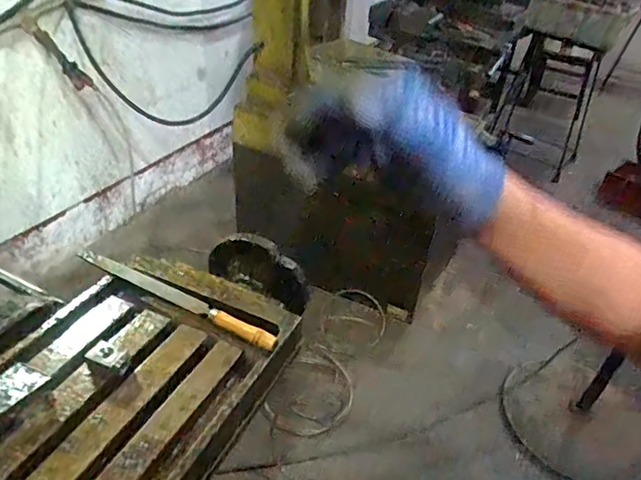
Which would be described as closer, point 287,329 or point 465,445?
point 287,329

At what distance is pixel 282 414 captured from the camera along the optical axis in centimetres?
150.2

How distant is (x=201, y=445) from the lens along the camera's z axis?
18.74 inches

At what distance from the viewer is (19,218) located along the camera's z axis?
173.1 centimetres

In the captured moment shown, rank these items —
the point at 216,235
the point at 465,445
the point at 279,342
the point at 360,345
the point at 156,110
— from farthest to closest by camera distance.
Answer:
1. the point at 216,235
2. the point at 156,110
3. the point at 360,345
4. the point at 465,445
5. the point at 279,342

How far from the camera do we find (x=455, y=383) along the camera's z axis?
5.292ft

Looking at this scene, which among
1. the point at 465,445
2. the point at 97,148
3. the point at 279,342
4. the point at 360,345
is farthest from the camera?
the point at 97,148

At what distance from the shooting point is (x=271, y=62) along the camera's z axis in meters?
1.680

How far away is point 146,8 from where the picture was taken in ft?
6.518

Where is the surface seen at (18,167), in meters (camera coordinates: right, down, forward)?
(-0.942, -0.224, 1.707)

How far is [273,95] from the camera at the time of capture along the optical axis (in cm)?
164.0

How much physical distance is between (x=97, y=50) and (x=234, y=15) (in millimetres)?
657

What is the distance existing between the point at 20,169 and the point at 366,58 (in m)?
1.162

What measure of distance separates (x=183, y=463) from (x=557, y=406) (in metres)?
1.335

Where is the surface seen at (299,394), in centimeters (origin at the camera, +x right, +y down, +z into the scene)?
(-6.1, 46.4, 154.6)

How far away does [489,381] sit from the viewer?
158.7 centimetres

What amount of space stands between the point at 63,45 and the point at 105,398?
153.2 centimetres

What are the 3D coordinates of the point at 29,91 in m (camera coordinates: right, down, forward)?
(-0.889, -0.454, 1.689)

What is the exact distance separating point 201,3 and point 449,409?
1827 millimetres

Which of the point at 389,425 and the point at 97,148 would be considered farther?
the point at 97,148

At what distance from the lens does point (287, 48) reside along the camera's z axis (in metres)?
1.613

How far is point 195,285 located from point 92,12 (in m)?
1.538

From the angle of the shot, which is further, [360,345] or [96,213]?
[96,213]
